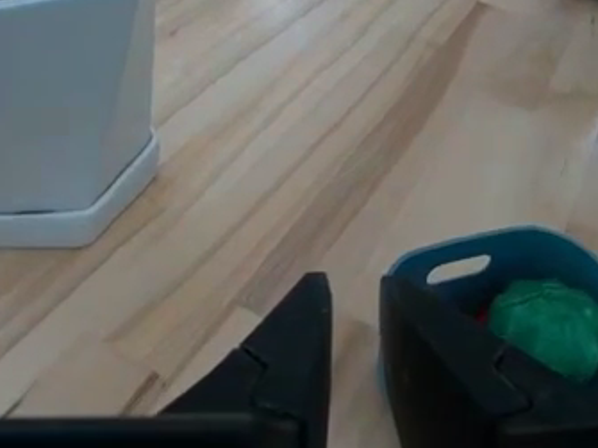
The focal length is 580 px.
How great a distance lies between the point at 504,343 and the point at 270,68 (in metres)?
0.382

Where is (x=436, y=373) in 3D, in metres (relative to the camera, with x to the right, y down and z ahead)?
(0.018, 0.019, 0.075)

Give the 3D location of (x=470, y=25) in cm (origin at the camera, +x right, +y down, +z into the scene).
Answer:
(15.4, -17.8, 51.2)

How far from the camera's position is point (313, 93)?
416mm

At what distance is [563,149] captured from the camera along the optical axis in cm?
40.3

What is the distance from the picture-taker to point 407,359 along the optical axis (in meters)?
0.087

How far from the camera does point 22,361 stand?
257mm

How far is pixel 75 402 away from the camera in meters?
0.247

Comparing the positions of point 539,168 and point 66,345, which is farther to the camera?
point 539,168

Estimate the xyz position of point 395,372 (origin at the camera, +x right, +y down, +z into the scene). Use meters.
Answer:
(0.016, 0.024, 0.094)

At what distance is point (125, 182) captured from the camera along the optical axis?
0.309 m

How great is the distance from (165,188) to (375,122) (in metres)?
0.155

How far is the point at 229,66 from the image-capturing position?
1.408 ft

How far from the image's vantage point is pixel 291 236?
0.323 meters

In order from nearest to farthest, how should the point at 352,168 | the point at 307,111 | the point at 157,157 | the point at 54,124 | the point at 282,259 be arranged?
the point at 54,124 → the point at 282,259 → the point at 157,157 → the point at 352,168 → the point at 307,111

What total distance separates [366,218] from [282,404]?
0.280m

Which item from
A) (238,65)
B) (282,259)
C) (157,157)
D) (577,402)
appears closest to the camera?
(577,402)

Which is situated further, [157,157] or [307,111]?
[307,111]

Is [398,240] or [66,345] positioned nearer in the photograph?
[66,345]

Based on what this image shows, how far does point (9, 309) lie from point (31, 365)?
0.110 feet

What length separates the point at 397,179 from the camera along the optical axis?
363mm

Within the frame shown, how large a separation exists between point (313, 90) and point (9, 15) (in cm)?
24.6

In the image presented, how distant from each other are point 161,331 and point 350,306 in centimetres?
9.4
